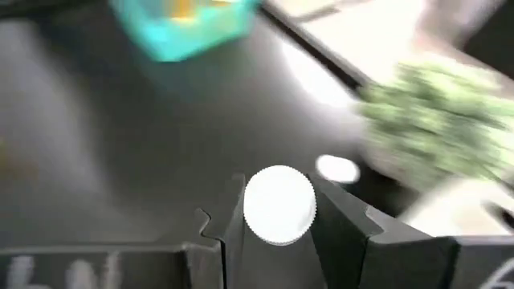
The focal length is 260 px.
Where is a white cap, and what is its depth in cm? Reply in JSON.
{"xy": [279, 209], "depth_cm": 8.8}
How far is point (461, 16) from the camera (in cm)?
225.6
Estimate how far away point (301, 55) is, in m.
0.46
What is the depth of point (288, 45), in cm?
47.7
